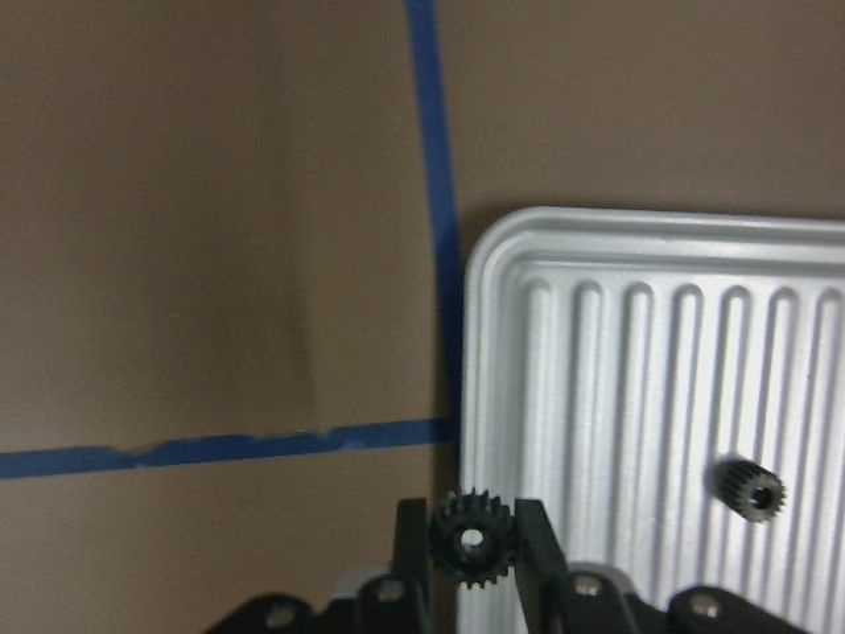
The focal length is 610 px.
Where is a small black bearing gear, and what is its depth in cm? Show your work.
Pixel: (470, 531)
Edge pixels: (471, 493), (471, 587)
Apparent size = 587 - 493 = 94 px
True size ≈ 2.0 cm
Distance = focal length × true size / apparent size = 610 × 2.0 / 94 = 13.0 cm
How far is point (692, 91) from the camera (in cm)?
23.0
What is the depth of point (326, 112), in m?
0.219
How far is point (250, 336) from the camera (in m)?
0.227
